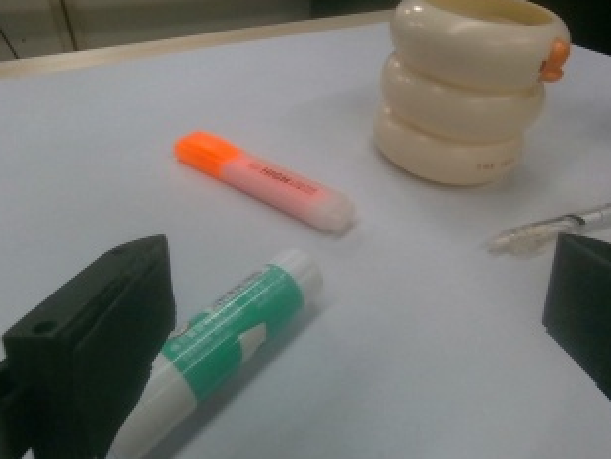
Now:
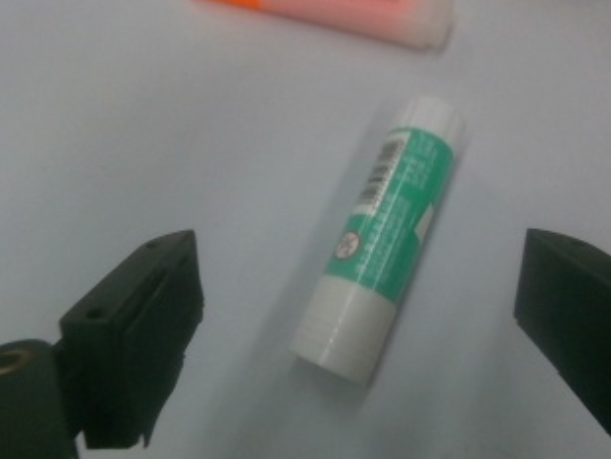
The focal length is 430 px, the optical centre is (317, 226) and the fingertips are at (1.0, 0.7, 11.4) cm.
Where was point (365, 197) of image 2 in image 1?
[215, 303]
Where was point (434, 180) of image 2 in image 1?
[276, 308]
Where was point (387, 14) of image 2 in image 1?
[303, 201]
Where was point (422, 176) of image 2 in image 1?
[263, 298]
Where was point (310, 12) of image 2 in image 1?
[252, 188]
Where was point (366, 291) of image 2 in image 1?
[177, 373]
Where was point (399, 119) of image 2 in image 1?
[271, 259]
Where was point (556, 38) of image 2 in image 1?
[431, 251]
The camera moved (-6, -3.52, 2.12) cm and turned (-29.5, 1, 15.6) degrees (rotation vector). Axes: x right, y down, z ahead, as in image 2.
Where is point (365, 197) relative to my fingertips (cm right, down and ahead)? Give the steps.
Same point in image 1: (215, 303)
Lens distortion: small
With the camera's turn undone = (215, 303) rotated by (29.5, -1, -15.6) degrees = (198, 105)
Parallax in x = 198 − 365 = -167 px
Pixels from centre = 198 − 317 = -119 px
Depth = (focal length × move right − pixels from centre × move ahead) / parallax = (430 × (-6) − (-119) × 2.12) / (-167) = (-2580 − (-252.28)) / (-167) = -2327.72 / (-167) = 13.9 cm
Right of the camera = (x − centre x) × depth / focal length = (365 − 317) × 13.9 / 430 = 1.6 cm
Down from the camera = (y − centre y) × depth / focal length = (197 − 226) × 13.9 / 430 = -0.9 cm
From the fingertips = (right, down, depth) − fingertips = (1.6, -0.9, 13.9) − (1.0, 0.7, 11.4) = (0.6, -1.6, 2.5) cm
If I closed now, would that point be between the fingertips? no
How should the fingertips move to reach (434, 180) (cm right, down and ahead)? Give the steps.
Same point in image 1: (276, 308)
Lens distortion: small
With the camera's turn undone = (276, 308) rotated by (29.5, -1, -15.6) degrees = (260, 93)
Parallax in x = 260 − 434 = -174 px
Pixels from centre = 260 − 317 = -57 px
Depth = (focal length × move right − pixels from centre × move ahead) / parallax = (430 × (-6) − (-57) × 2.12) / (-174) = (-2580 − (-120.84)) / (-174) = -2459.16 / (-174) = 14.1 cm
Right of the camera = (x − centre x) × depth / focal length = (434 − 317) × 14.1 / 430 = 3.8 cm
Down from the camera = (y − centre y) × depth / focal length = (180 − 226) × 14.1 / 430 = -1.5 cm
From the fingertips = (right, down, depth) − fingertips = (3.8, -1.5, 14.1) − (1.0, 0.7, 11.4) = (2.8, -2.2, 2.7) cm
If I closed now, would that point be between the fingertips? no
